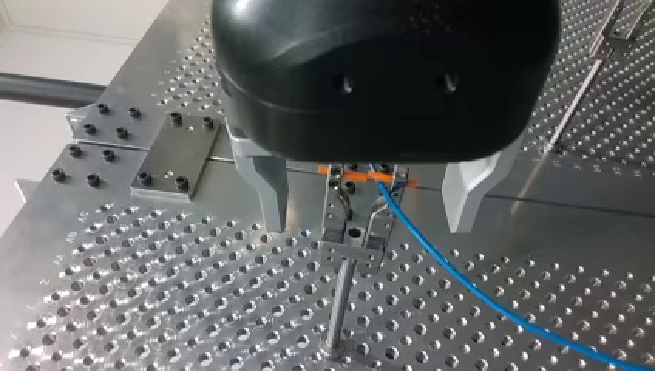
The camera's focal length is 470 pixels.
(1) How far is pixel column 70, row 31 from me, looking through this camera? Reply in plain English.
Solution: It's 1.726 metres away.
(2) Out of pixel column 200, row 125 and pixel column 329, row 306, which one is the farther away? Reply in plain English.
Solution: Farther: pixel column 200, row 125
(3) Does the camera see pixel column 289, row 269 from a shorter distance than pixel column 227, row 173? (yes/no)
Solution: yes
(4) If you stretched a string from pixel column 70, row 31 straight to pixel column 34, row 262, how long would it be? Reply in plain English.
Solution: Estimated: 1.710 metres.
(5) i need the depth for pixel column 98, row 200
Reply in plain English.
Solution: Depth: 0.381 metres.
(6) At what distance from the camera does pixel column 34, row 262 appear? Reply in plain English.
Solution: 0.338 metres, roughly.
